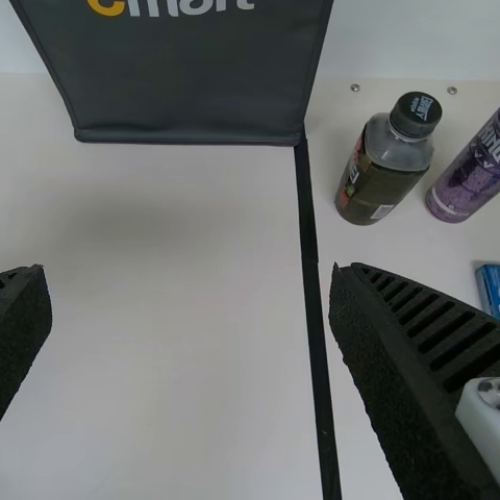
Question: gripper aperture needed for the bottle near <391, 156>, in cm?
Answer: 6.9 cm

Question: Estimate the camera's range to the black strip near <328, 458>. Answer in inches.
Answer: 15.3 in

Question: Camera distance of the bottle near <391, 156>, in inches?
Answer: 15.1 in

